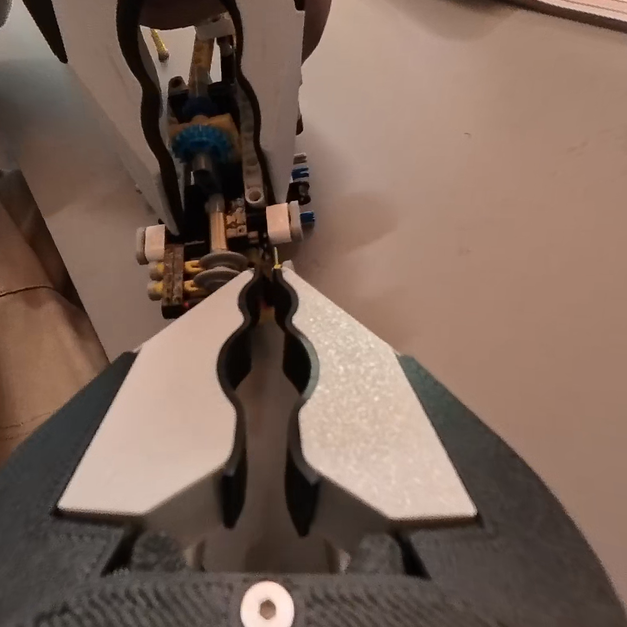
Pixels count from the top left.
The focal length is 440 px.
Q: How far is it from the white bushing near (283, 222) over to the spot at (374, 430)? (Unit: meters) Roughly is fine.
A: Roughly 0.10 m
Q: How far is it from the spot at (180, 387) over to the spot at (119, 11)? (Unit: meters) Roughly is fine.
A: Roughly 0.12 m
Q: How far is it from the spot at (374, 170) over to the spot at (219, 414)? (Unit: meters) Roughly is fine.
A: Roughly 0.17 m
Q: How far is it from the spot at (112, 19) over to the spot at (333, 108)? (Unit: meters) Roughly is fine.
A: Roughly 0.13 m
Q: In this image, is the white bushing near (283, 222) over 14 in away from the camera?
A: No
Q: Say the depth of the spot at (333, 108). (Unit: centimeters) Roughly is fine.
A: Roughly 24 cm
